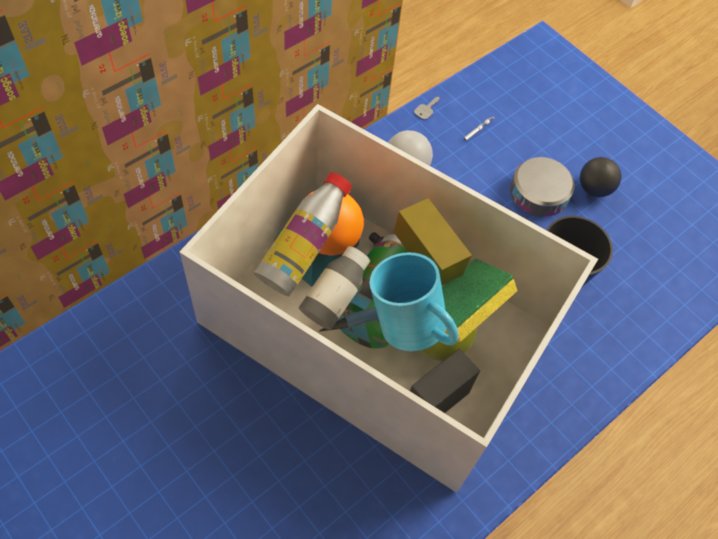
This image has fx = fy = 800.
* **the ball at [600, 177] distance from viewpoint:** 110.4 cm
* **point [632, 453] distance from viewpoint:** 182.8 cm
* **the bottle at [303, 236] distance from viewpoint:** 87.4 cm
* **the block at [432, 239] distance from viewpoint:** 90.4 cm
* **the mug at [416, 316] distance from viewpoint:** 82.5 cm
